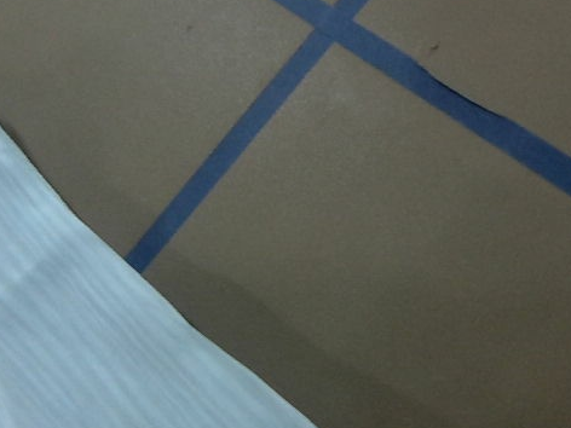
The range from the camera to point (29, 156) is 9.5 in.
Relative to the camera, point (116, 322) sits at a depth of 7.7 in.
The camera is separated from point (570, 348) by 6.0 in.
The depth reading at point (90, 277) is 8.0 in.
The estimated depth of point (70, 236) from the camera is 8.2 in.
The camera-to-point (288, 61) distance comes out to 8.2 in.
